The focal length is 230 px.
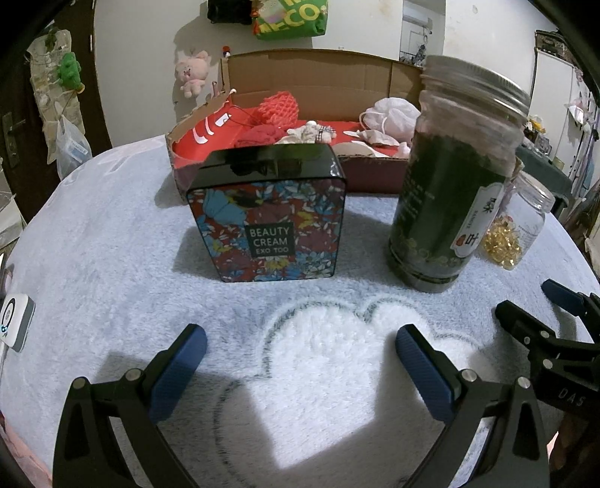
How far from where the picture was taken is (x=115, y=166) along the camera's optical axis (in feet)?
0.853

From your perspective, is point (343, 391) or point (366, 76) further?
point (366, 76)

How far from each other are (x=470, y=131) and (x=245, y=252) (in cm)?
11.7

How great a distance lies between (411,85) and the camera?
0.948 feet

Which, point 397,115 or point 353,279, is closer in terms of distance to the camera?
point 353,279

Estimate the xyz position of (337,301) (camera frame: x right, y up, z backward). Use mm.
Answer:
(20, -22, -120)

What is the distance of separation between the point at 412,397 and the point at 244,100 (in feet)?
1.416

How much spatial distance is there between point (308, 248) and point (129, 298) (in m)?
0.116

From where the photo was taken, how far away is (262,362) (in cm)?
9.7

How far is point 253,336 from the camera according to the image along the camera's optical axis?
10.6cm

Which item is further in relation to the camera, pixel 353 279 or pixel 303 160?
pixel 353 279

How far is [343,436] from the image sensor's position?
0.074m

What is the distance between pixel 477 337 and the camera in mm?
100

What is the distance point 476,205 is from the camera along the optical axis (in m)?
0.078

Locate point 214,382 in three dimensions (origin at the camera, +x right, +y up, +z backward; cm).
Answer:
(-3.9, -5.5, -8.9)

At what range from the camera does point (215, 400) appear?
0.083m

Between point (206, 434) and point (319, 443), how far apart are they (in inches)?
1.90

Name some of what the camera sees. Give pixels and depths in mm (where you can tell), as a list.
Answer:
- cardboard box (375,176): 169 mm
- small plush toy (309,133): 252 mm
- white puff (394,112): 268 mm
- metal lid (476,86)
- pink plush (193,71)
- pale fleece blanket (112,244): 145 mm
